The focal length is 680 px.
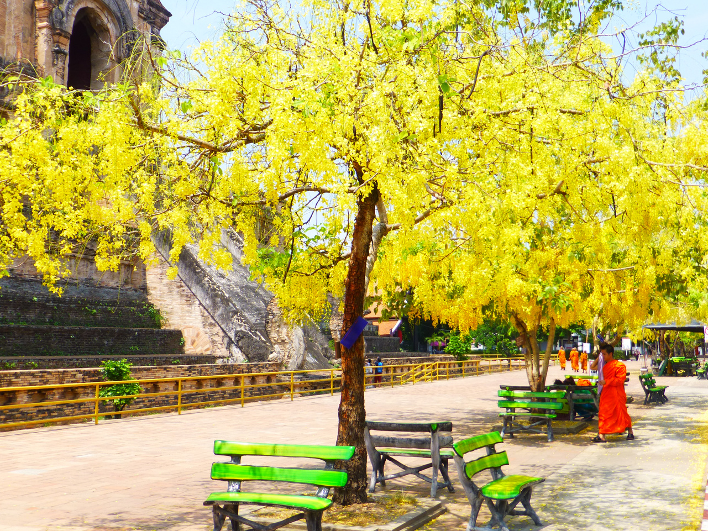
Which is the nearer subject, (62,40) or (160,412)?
(160,412)

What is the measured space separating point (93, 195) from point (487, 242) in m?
5.20

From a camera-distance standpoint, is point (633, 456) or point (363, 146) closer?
point (363, 146)

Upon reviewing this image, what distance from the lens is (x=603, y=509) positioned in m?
6.71

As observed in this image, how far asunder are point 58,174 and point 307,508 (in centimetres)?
415

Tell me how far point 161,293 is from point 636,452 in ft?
60.4

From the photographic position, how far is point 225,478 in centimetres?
543

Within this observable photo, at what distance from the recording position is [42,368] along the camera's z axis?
15907 mm

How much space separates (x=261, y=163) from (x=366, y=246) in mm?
1636

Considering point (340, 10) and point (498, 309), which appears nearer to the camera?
point (340, 10)

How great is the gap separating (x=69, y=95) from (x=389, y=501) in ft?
17.4

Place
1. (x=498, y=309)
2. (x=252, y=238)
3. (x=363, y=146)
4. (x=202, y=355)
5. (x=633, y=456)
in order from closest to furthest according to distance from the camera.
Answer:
(x=363, y=146) < (x=252, y=238) < (x=633, y=456) < (x=498, y=309) < (x=202, y=355)

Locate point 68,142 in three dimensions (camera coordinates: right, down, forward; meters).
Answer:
(-2.81, -1.21, 6.77)

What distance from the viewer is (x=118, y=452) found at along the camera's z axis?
10.6 metres

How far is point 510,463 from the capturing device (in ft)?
31.3

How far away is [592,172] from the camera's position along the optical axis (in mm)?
9955

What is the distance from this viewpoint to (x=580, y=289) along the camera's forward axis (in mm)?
12181

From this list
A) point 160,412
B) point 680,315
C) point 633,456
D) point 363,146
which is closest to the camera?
point 363,146

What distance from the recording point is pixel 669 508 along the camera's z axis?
669 cm

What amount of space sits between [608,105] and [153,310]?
61.2 feet

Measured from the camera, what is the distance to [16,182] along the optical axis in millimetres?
6748

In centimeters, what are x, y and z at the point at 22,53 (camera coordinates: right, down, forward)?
(-1156, -740, 2398)

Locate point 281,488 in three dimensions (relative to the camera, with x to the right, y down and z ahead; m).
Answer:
(-0.87, 2.66, 8.16)
